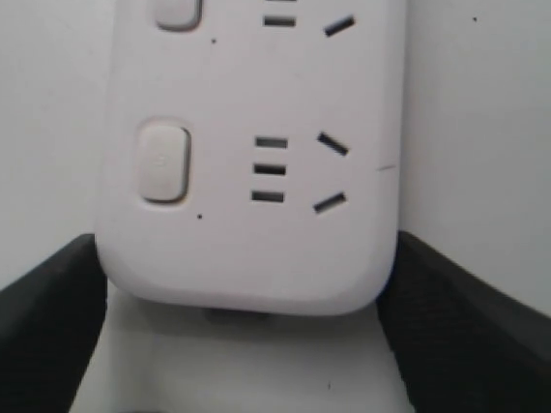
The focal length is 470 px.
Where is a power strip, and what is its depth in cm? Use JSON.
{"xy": [248, 186], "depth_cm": 11.0}
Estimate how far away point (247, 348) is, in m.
0.14
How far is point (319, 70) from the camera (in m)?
0.11
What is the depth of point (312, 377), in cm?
13.3
